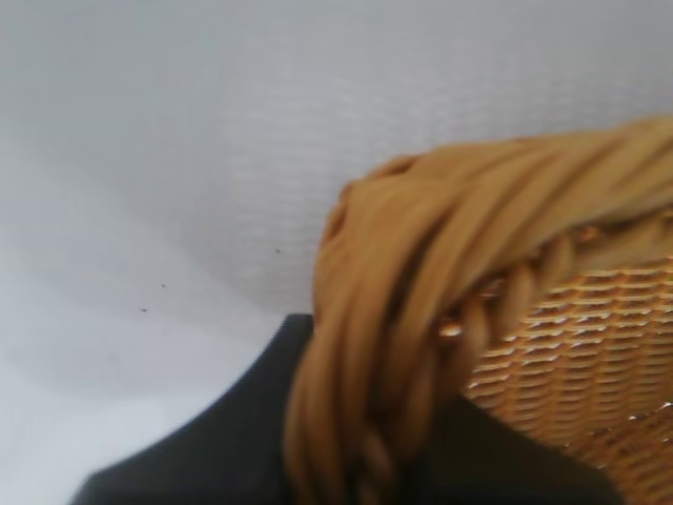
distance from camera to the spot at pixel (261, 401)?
0.081 m
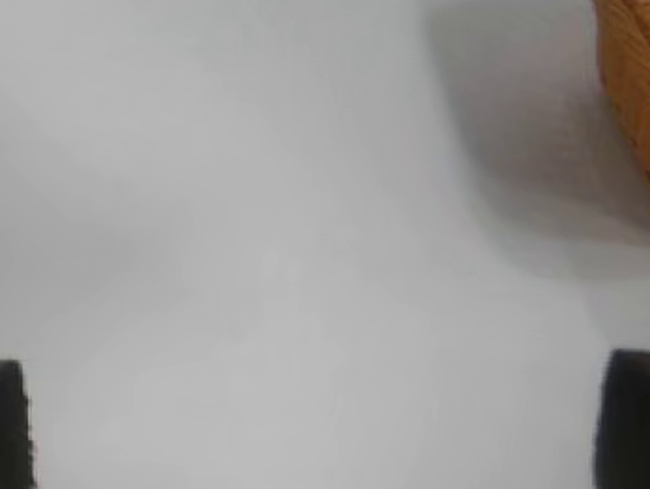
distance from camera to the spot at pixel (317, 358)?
0.416 m
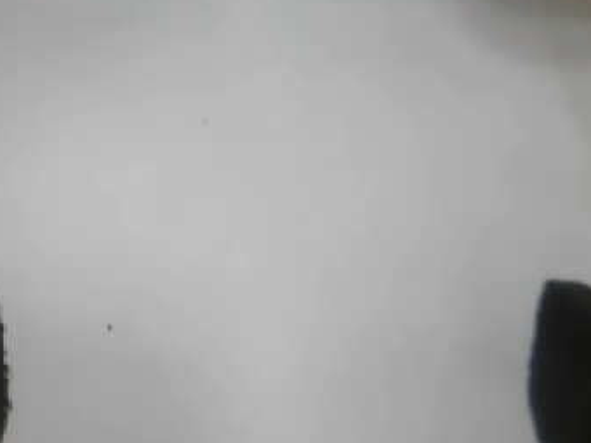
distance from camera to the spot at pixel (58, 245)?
0.359 m
